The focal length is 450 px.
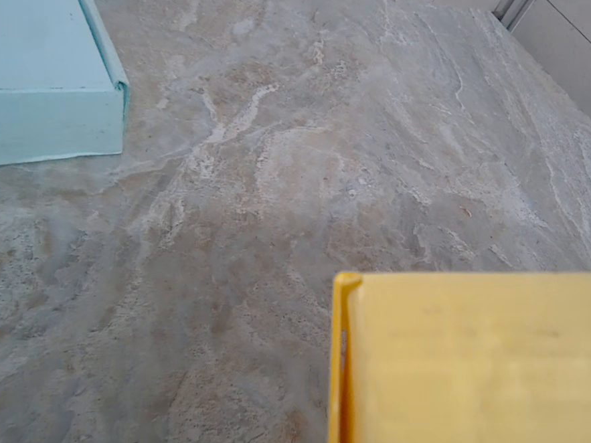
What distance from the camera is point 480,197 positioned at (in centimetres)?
37.0

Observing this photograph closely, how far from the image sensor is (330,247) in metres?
0.283

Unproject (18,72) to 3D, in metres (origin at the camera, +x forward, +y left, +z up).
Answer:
(0.230, 0.130, 0.066)

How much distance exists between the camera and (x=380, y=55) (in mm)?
456

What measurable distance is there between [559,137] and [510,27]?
0.299m

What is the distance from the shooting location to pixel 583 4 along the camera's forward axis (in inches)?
24.12

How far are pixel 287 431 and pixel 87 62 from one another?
0.664 ft

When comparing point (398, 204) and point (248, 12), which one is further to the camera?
point (248, 12)

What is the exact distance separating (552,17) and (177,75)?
1.991ft

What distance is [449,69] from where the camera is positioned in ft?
1.627

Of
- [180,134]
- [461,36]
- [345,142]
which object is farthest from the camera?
[461,36]

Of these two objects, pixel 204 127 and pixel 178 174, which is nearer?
pixel 178 174

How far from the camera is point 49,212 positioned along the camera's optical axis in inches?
9.41

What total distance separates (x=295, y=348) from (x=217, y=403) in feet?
0.155

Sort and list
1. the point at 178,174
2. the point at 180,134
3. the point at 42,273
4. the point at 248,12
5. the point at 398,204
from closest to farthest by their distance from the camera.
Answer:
the point at 42,273 < the point at 178,174 < the point at 180,134 < the point at 398,204 < the point at 248,12

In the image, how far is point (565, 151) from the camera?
0.479 meters

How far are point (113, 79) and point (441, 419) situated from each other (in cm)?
24.2

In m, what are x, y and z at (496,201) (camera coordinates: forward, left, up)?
(0.374, -0.176, 0.015)

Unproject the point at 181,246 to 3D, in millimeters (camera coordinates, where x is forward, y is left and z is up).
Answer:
(251, 60, -13)

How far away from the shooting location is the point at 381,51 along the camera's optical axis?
46.0 cm

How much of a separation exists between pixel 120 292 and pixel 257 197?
9.8 centimetres

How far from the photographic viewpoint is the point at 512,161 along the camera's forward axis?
1.392 feet

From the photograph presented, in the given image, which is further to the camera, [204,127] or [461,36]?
[461,36]
